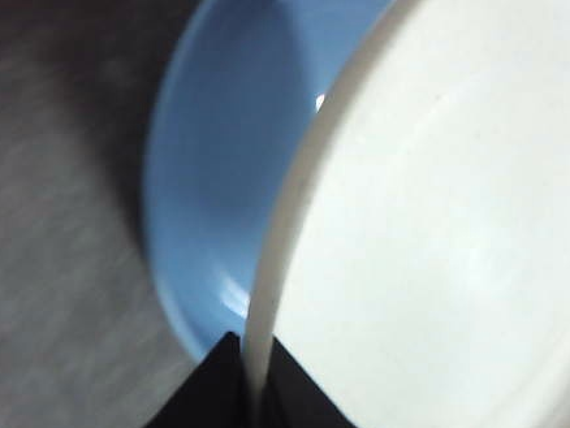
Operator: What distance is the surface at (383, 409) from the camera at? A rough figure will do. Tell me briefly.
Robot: Close to 17 centimeters.
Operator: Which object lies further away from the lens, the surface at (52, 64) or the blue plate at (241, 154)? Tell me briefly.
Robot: It would be the blue plate at (241, 154).
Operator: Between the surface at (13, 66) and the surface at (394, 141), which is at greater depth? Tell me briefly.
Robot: It's the surface at (13, 66).
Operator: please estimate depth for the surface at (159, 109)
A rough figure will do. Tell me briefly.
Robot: About 18 centimeters from the camera.
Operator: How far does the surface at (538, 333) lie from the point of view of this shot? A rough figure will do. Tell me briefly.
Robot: I'd estimate 21 centimeters.
